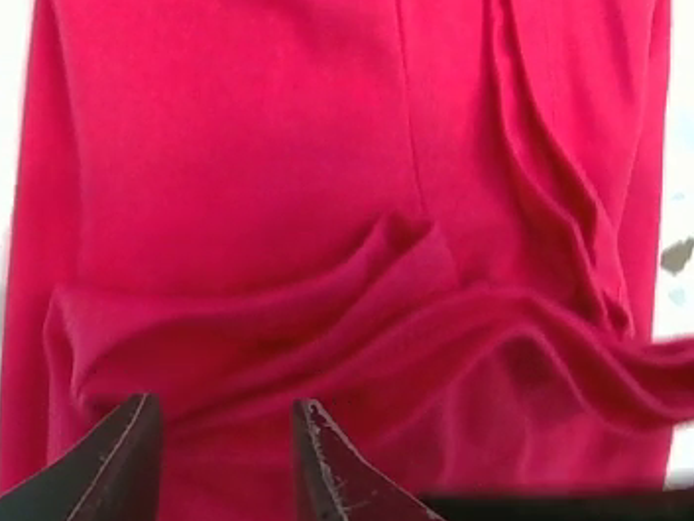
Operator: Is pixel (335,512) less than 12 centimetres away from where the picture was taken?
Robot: yes
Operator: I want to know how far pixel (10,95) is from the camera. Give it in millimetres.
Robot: 182 millimetres
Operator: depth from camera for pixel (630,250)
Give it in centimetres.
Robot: 27.5 centimetres
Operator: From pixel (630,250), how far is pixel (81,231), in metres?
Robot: 0.187 metres
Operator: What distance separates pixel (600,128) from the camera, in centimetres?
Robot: 24.9 centimetres
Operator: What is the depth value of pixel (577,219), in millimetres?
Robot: 230 millimetres
